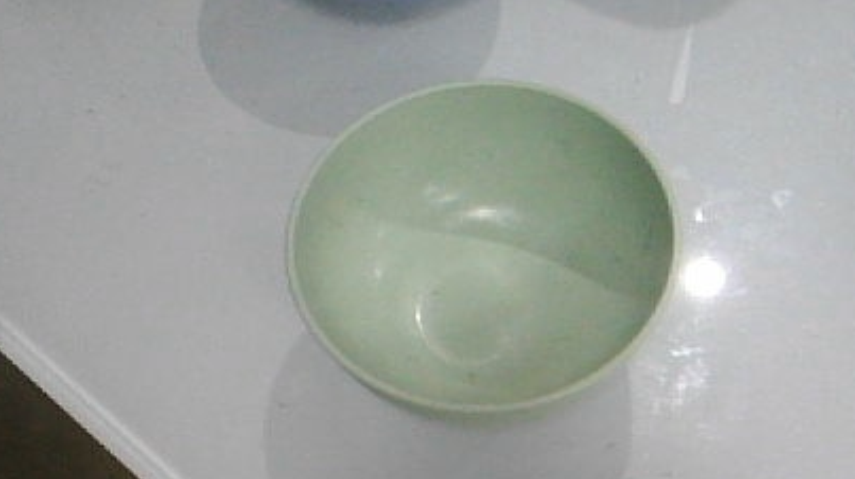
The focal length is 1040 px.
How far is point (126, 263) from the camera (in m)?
0.425
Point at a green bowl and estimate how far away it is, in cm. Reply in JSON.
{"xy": [482, 227], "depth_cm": 42.0}
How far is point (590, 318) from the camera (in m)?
0.397
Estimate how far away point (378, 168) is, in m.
0.388
